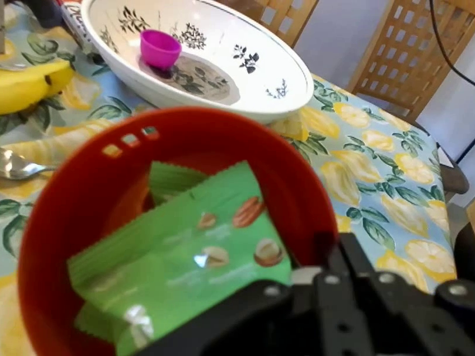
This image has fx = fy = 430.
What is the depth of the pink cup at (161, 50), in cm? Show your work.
Physical size ≈ 5.2 cm
Opposite edges: (141, 40), (176, 58)
Apparent size = sqrt((176 - 141)^2 + (58 - 40)^2) = 39 px
Depth = focal length * physical size / apparent size = 430 * 5.2 / 39 = 57.3 cm
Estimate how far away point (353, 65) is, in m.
1.785
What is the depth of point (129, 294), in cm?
14.9
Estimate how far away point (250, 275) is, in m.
0.146
